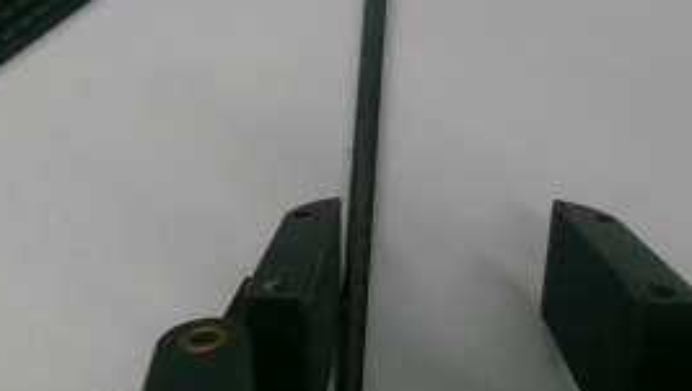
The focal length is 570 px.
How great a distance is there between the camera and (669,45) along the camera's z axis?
0.460ft

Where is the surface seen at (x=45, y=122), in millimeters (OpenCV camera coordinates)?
(-70, -17, 137)

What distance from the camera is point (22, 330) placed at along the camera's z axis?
115 mm

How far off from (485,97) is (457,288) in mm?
49

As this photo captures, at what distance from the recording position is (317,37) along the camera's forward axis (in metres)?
0.146

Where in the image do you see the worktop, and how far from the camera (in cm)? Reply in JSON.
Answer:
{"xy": [685, 45], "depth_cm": 14.0}

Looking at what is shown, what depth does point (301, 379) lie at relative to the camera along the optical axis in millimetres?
70

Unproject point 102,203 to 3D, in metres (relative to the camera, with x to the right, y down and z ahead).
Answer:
(-0.052, 0.002, 0.127)

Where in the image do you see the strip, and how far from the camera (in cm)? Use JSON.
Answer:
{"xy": [11, 16], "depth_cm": 14.7}

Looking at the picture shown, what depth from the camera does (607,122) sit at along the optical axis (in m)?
0.130

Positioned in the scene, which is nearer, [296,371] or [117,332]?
[296,371]

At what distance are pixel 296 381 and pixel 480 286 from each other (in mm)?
56

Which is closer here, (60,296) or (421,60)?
(60,296)

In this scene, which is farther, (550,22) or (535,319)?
(550,22)

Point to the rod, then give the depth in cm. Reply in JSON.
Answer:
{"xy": [366, 148], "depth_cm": 12.9}

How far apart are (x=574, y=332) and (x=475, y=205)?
0.046m

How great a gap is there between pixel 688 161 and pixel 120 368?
0.130 m

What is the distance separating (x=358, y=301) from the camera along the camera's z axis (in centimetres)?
11.4

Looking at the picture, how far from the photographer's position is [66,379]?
0.110m

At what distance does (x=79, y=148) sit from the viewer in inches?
5.24
